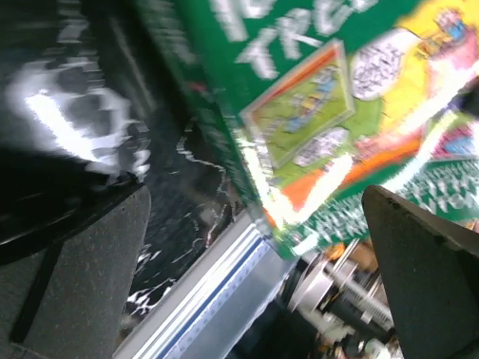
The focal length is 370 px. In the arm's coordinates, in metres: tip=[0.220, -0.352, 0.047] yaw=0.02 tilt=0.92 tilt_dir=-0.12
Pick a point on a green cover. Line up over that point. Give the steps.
Green cover: at (337, 73)
Going straight down, the gripper lands at: (258, 191)
Error right in the picture: about 0.023 m
Error up in the picture: about 0.055 m
Picture right, in the arm's axes = (cos(yaw), sin(yaw)) = (cos(0.02), sin(0.02)) = (1.000, 0.020)
Picture up, in the arm's axes = (-sin(yaw), cos(yaw)) = (-0.020, 1.000)
Move = error right * picture right + error up * picture up = 0.023 * (1.000, 0.020) + 0.055 * (-0.020, 1.000) = (0.022, 0.055) m
New position = tip + move = (0.220, -0.352) + (0.022, 0.055) = (0.242, -0.297) m
Distance to move = sqrt(0.022^2 + 0.055^2) = 0.059 m
Lined up before the move (within 0.02 m)? 0.059 >= 0.02, so no
